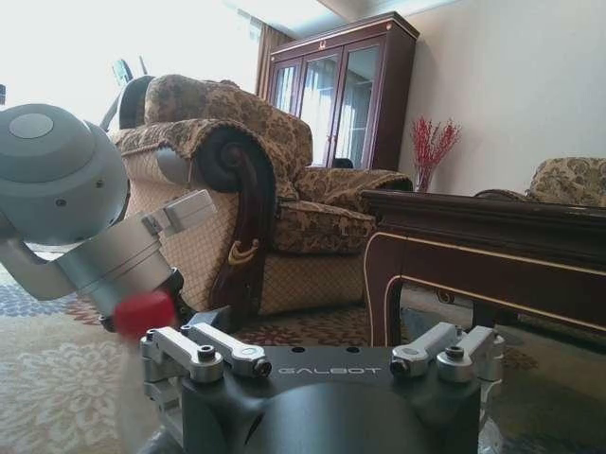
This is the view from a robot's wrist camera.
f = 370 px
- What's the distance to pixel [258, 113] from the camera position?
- The camera sees pixel [258, 113] at a depth of 1.90 m.
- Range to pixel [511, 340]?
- Pixel [511, 340] has a depth from the camera of 1.57 m.
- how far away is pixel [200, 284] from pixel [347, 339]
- The segment joining pixel [347, 339] and pixel [200, 284] has a length of 0.54 m.
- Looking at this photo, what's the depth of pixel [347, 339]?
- Pixel [347, 339] has a depth from the camera of 1.30 m.
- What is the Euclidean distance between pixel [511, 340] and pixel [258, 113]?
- Taking depth into account, pixel [511, 340] and pixel [258, 113] are 1.58 m apart.
